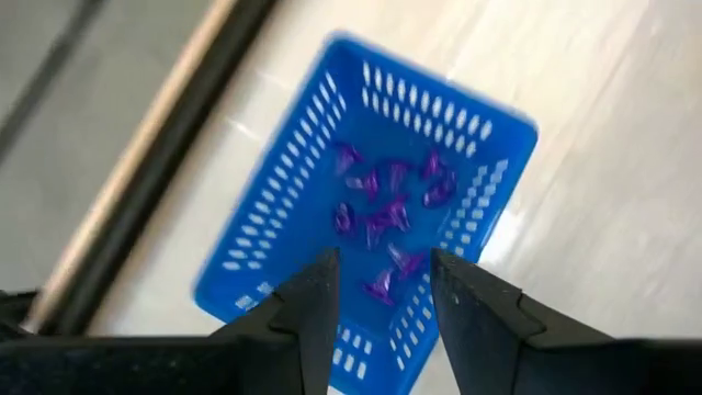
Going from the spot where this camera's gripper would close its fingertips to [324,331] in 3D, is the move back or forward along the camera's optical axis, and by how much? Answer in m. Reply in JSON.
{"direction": "back", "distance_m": 0.031}

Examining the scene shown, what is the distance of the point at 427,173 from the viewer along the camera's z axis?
8.61 inches

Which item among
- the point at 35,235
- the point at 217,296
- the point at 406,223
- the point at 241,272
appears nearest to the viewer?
the point at 217,296

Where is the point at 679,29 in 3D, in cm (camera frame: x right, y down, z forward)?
(20.2, -10.7, 21.9)

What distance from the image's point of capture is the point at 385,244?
219 millimetres

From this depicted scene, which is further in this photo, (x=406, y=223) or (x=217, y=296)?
(x=406, y=223)

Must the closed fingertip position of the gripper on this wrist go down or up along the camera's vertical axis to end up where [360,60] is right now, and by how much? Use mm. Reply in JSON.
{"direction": "up", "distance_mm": 91}

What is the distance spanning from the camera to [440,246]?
0.691ft

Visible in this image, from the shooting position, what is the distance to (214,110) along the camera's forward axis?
243 mm

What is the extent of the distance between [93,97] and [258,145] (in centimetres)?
128.7

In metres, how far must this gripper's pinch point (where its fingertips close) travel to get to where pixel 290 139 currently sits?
0.097

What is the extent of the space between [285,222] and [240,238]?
0.040 m

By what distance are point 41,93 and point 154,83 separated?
422 mm

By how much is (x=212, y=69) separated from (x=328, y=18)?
0.281 ft

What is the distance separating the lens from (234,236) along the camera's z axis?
0.578 feet

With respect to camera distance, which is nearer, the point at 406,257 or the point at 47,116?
the point at 406,257

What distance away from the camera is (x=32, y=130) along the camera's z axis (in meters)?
1.200

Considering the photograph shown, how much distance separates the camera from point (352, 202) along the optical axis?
0.730ft

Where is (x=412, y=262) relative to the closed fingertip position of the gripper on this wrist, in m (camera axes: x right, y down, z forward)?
(0.025, 0.018, 0.106)

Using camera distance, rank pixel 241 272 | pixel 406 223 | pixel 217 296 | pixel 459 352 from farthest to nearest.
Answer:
pixel 406 223 > pixel 241 272 > pixel 217 296 > pixel 459 352

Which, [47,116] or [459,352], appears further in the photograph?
[47,116]

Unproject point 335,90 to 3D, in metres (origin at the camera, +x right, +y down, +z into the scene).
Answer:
(-0.011, -0.062, 0.200)

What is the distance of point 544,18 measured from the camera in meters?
0.228

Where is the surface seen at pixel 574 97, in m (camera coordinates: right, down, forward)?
(0.138, -0.065, 0.221)

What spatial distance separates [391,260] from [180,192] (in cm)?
14.8

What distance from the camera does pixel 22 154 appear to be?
1195mm

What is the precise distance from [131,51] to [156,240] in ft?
4.108
